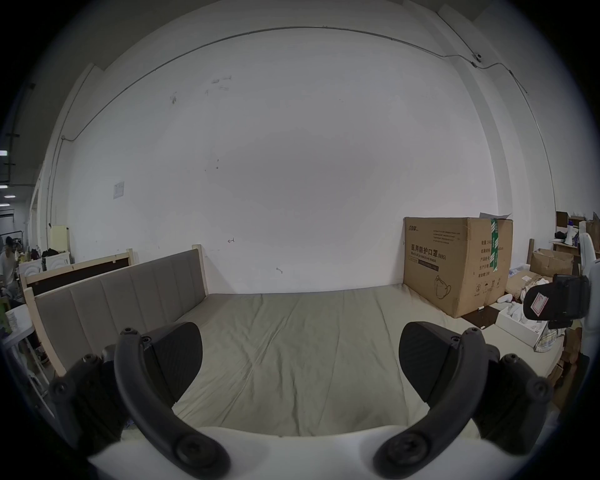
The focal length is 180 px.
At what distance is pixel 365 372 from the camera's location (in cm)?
44.5

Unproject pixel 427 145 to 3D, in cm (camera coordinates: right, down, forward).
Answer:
(105.8, -79.1, 108.5)

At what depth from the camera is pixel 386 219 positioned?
1.163 meters

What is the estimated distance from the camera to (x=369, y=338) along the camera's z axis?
0.624 m

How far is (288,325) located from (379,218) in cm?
91.5

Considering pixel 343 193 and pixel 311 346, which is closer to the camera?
pixel 311 346

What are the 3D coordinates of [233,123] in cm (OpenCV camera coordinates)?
(-50.7, -89.4, 110.0)

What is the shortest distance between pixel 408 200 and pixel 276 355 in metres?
1.285

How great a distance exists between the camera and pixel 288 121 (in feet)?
3.617

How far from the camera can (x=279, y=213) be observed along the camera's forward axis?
46.07 inches

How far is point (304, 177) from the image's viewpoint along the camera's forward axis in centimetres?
114.5

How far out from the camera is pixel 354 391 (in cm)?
37.4

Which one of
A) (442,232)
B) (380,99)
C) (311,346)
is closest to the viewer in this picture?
(311,346)

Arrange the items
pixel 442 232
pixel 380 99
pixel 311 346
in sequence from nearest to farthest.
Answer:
pixel 311 346 → pixel 442 232 → pixel 380 99

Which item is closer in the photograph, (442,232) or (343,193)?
(442,232)

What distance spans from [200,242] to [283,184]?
2.426ft

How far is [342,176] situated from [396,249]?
65.5cm

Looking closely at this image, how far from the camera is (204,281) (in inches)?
46.36

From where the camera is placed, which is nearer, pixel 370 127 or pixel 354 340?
pixel 354 340

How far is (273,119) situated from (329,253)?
3.461ft

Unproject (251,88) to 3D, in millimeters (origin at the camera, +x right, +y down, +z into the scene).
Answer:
(-396, -1239, 1066)

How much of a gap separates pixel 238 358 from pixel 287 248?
76.8 centimetres

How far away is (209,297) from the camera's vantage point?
44.90 inches
